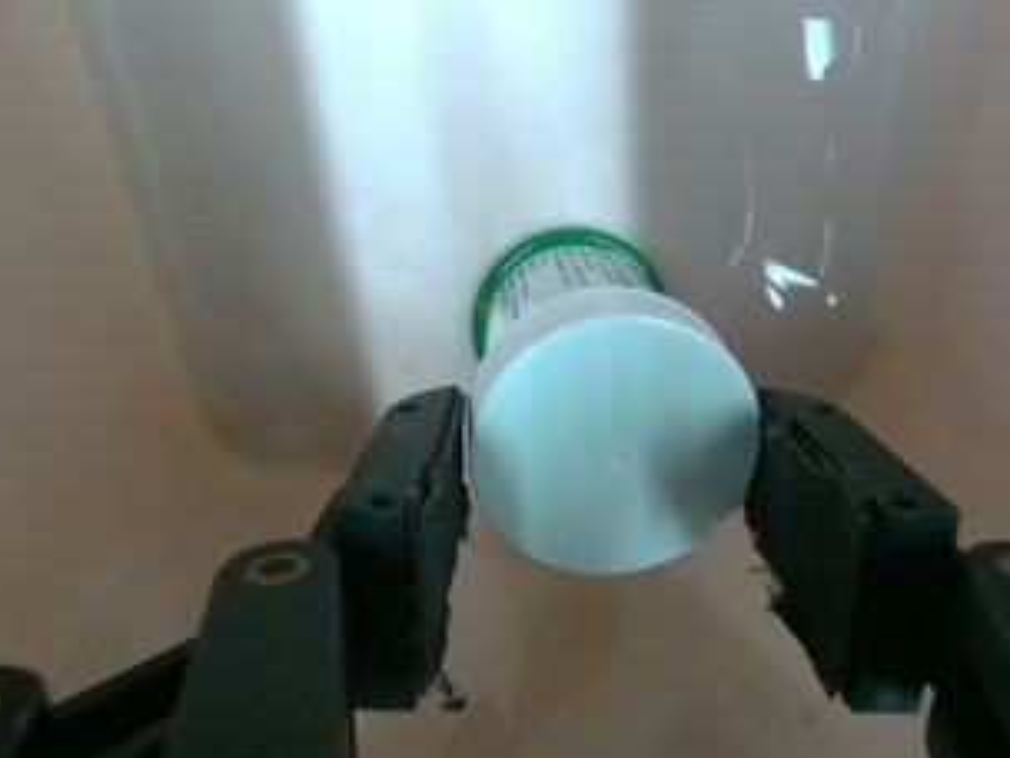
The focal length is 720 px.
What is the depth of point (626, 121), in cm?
13.2
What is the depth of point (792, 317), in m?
0.15
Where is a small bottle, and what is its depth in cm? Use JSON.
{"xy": [616, 413], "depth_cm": 8.1}
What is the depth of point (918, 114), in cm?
13.7
